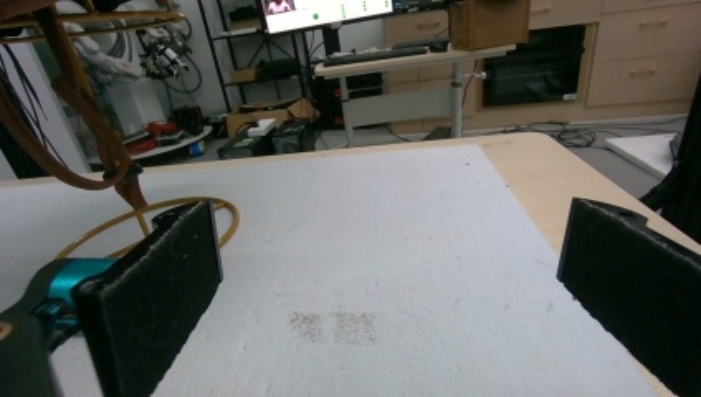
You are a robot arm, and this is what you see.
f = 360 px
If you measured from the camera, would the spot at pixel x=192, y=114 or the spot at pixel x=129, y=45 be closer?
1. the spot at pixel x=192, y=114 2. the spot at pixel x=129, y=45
2
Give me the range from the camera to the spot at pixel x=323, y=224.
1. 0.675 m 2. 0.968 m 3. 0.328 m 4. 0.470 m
3
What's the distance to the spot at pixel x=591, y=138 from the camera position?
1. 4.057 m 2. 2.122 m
2
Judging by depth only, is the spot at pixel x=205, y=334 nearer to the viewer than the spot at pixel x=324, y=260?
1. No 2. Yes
2
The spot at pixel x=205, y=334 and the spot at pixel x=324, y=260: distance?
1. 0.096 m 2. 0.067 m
1
